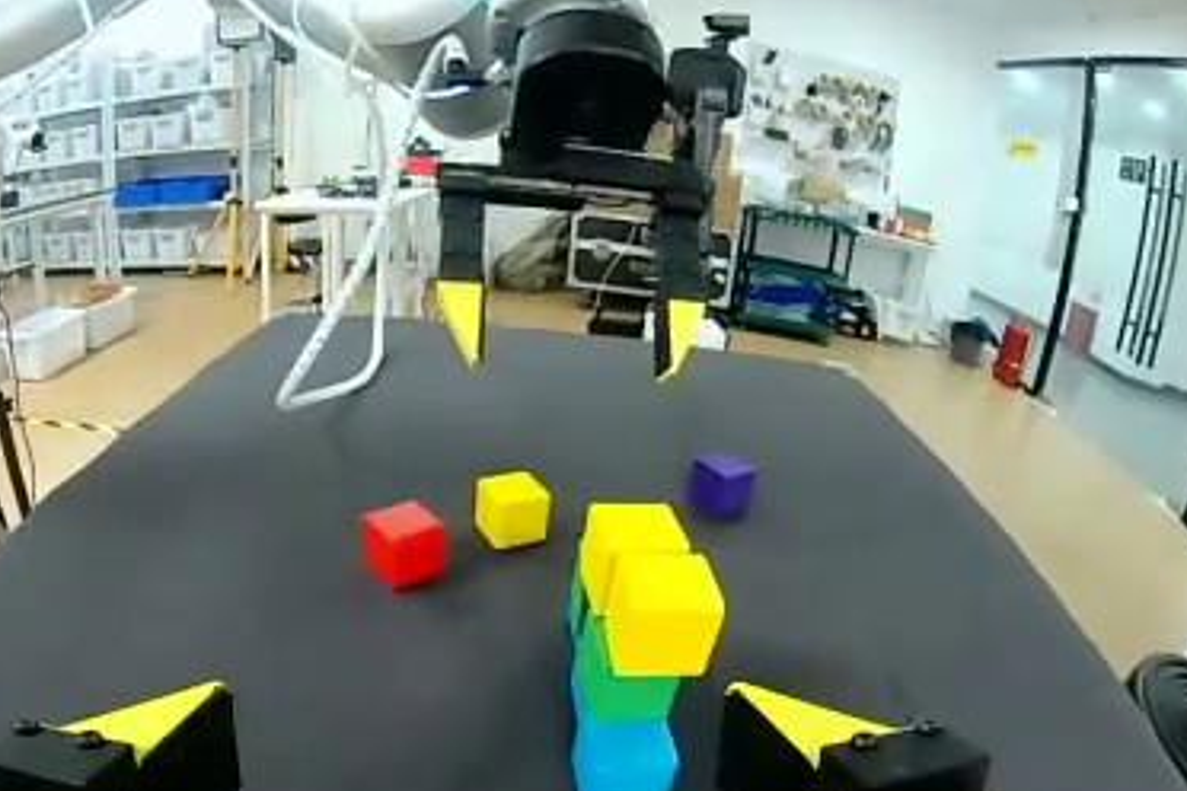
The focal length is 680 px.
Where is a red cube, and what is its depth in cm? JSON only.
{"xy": [400, 537], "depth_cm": 31.9}
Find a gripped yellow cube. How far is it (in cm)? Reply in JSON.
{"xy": [620, 527], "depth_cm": 23.2}
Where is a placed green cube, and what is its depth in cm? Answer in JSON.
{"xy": [614, 696], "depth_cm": 21.6}
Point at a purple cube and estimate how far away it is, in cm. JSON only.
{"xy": [719, 483], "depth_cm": 40.6}
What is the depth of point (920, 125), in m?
3.674
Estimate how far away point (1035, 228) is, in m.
3.333
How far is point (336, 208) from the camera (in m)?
2.161
